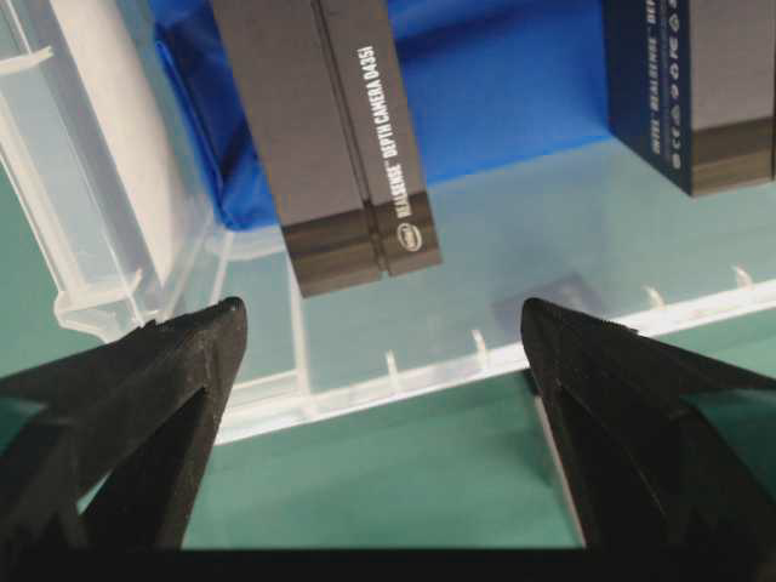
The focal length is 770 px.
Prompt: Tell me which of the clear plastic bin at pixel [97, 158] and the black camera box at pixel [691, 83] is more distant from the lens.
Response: The black camera box.

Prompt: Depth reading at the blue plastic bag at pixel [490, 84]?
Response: Approx. 13.9 inches.

